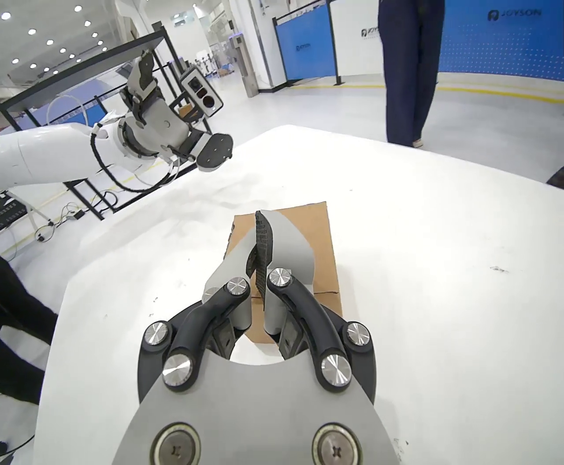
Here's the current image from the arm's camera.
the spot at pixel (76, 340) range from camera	26.5 centimeters
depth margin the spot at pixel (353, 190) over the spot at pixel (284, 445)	24.7 centimeters
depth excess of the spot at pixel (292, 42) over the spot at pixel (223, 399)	317.8 centimeters
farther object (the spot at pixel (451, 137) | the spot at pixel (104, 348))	The spot at pixel (451, 137)
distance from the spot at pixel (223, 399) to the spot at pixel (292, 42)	448.6 centimeters
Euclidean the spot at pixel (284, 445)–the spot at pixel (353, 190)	29.6 centimeters
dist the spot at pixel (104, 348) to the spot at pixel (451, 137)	212.7 centimeters
